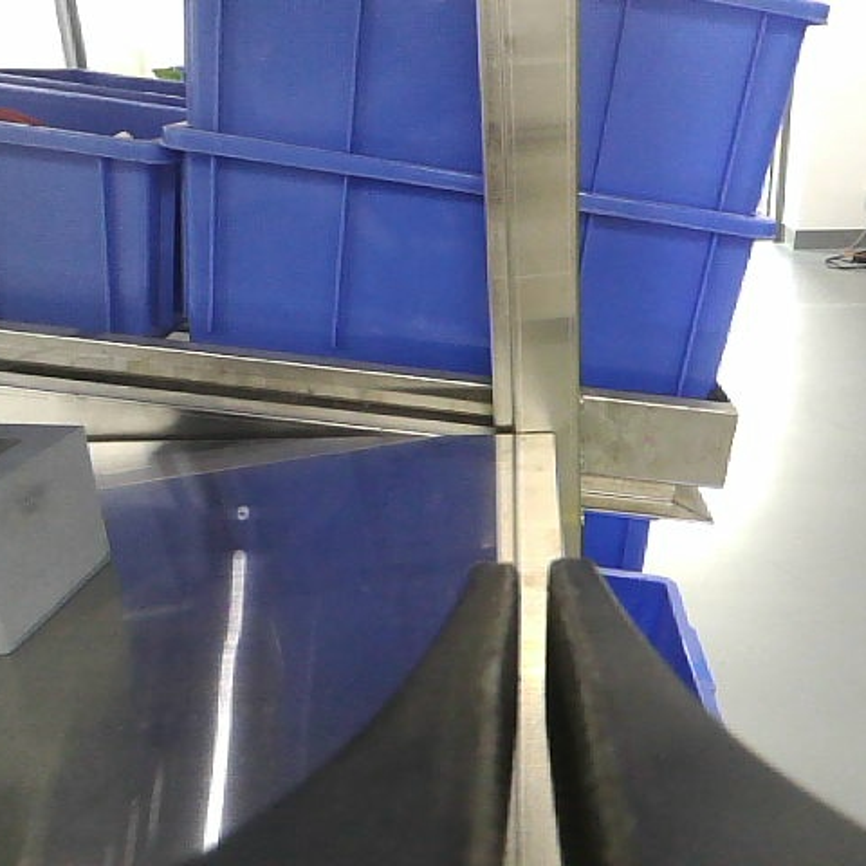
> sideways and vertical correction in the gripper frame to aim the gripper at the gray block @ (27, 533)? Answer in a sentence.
The gripper should go 9.3 inches left and 5.7 inches down.
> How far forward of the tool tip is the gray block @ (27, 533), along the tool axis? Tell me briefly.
About 11.1 inches along the axis.
